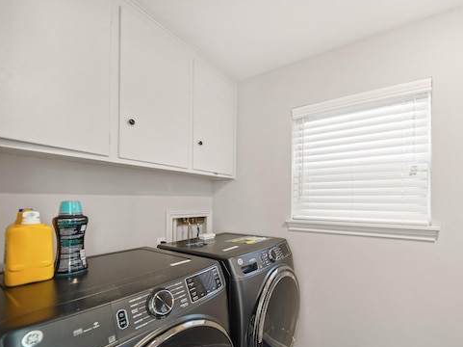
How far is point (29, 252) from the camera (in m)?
0.793
